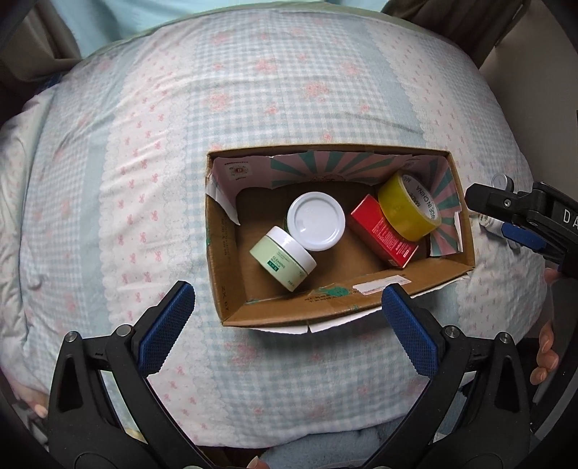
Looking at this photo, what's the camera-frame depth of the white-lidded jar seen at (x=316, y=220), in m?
About 0.253 meters from the camera.

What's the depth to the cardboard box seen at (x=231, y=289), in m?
Depth: 0.224 meters.

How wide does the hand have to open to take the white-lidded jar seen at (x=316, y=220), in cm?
Something like 6.9 centimeters.

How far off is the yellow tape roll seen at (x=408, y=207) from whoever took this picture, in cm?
The yellow tape roll seen at (x=408, y=207) sits about 23.9 centimeters away.

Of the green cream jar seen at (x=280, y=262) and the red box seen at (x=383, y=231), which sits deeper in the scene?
The red box is further away.

